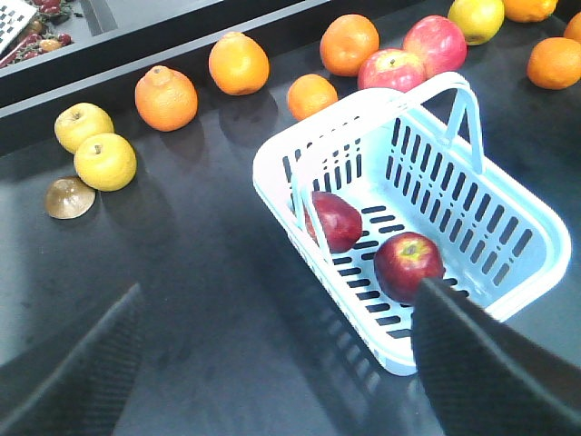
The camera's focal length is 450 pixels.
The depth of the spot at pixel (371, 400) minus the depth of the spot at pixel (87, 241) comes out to -6.3 inches.
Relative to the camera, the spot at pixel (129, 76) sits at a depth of 28.5 inches.
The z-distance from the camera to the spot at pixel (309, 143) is 20.0 inches.
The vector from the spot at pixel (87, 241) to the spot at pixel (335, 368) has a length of 14.6 inches.
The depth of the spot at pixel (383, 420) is 17.8 inches.
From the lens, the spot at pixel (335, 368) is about 19.1 inches away.
